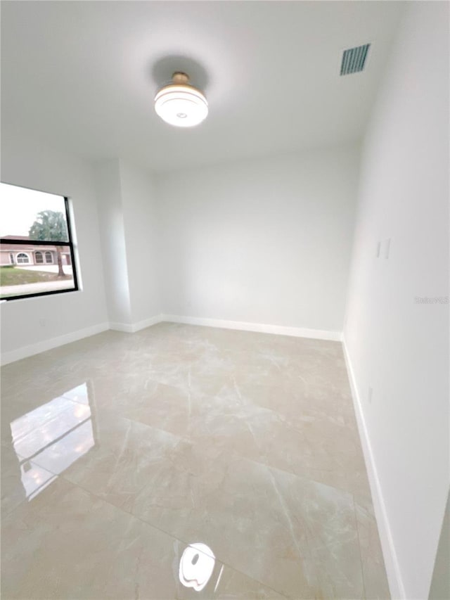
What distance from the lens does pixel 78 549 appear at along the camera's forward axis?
3.62 feet

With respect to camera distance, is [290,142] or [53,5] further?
[290,142]

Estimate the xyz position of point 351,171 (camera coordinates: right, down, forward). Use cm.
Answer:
(171, -173, 322)

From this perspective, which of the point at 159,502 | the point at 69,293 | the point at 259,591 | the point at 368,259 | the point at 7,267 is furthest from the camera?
the point at 69,293

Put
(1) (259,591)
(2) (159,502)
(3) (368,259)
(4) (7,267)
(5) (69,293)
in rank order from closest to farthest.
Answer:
(1) (259,591) → (2) (159,502) → (3) (368,259) → (4) (7,267) → (5) (69,293)

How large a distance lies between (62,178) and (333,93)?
354 centimetres

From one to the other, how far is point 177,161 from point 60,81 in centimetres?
193

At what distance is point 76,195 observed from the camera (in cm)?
362

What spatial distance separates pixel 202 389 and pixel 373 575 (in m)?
1.68

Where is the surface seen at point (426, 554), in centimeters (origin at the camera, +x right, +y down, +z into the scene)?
(62, 79, 74)

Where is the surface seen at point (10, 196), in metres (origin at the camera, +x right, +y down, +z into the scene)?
(-2.67, -1.29, 2.97)

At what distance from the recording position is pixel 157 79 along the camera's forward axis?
2.00 m

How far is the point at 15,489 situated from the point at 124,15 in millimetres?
2940

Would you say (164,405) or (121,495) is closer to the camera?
(121,495)

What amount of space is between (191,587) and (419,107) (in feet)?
7.40

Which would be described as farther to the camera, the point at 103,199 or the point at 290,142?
the point at 103,199

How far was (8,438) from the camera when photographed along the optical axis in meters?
1.79

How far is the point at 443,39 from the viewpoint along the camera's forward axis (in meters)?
0.85

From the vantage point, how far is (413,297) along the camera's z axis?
1006 mm

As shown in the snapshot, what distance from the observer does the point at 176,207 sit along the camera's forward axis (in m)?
4.34

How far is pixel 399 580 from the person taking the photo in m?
0.90

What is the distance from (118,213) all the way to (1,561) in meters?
3.83

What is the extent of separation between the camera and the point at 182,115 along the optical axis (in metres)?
2.08
